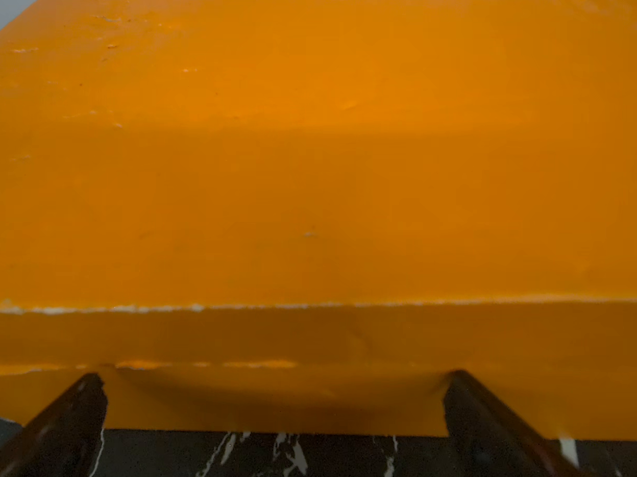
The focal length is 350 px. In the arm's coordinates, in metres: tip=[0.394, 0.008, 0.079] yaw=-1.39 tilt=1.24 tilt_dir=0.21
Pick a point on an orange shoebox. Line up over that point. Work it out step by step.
Orange shoebox: pixel (304, 159)
Where the gripper would land: (279, 391)
Offset right in the image: about 0.012 m
Offset up in the image: about 0.037 m
Image right, in the arm's axes = (cos(yaw), sin(yaw)) = (cos(-1.39), sin(-1.39)) = (0.180, -0.984)
Image up, in the arm's axes = (-sin(yaw), cos(yaw)) = (0.984, 0.180)
Move = offset right * image right + offset up * image up = 0.012 * (0.180, -0.984) + 0.037 * (0.984, 0.180) = (0.039, -0.005) m
New position = tip + move = (0.394, 0.008) + (0.039, -0.005) = (0.433, 0.003) m
Length of the move = sqrt(0.039^2 + (-0.005)^2) = 0.039 m
Lined up already (within 0.02 m)? 0.039 >= 0.02, so no
